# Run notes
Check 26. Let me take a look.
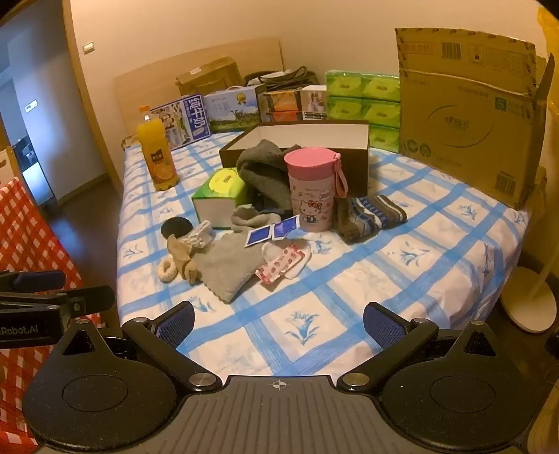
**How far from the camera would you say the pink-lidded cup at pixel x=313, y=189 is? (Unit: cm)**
The depth is 43.5 cm.

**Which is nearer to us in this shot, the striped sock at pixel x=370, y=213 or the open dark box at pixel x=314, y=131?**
Closer: the striped sock

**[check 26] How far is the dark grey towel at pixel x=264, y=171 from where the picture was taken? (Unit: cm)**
Depth: 50.8 cm.

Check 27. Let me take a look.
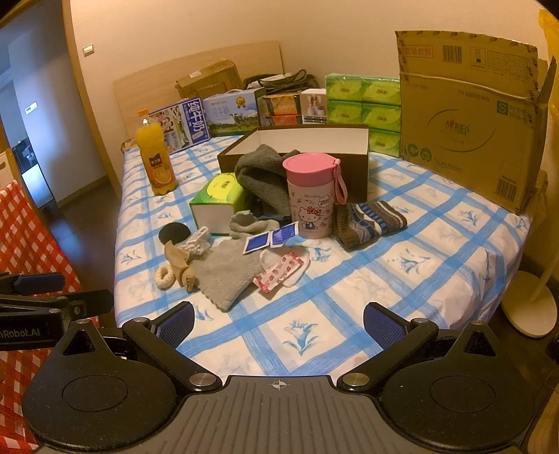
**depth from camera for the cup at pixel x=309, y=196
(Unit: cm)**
It's about 43.1 cm away.

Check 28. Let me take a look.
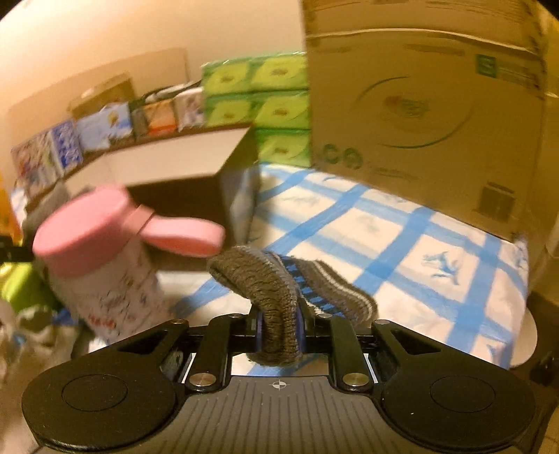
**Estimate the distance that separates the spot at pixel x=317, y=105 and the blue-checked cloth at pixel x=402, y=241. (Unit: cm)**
Straight line: 29.2 cm.

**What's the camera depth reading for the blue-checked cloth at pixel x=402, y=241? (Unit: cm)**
Roughly 30.7 cm from the viewpoint.

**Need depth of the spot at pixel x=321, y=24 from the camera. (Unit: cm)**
32.1 cm or so.

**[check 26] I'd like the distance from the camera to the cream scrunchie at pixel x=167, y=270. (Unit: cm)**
Approximately 45.8 cm.

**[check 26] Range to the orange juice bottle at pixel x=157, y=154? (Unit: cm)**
Close to 69.0 cm.

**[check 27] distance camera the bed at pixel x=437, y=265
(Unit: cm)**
The depth is 37.5 cm.

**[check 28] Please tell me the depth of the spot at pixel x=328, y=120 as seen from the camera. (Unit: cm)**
Estimated at 43.3 cm.

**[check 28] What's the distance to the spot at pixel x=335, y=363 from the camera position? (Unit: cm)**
6.4 cm.

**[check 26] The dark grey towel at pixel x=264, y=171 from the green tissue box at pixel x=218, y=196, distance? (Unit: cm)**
approx 10.2 cm

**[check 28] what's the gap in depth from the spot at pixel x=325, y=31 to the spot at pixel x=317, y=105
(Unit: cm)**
Around 10.8 cm, I think.

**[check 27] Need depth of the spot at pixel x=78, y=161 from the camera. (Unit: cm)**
222.5 cm.

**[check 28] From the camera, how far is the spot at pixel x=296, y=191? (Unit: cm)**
44.0 cm or so.

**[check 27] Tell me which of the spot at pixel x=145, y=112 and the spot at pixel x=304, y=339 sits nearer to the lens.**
That would be the spot at pixel x=304, y=339.

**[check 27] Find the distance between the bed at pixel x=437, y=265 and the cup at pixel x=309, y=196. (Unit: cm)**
That's roughly 24.6 cm.

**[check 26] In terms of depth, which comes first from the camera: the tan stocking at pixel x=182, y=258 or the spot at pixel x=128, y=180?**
The tan stocking at pixel x=182, y=258 sits closer.

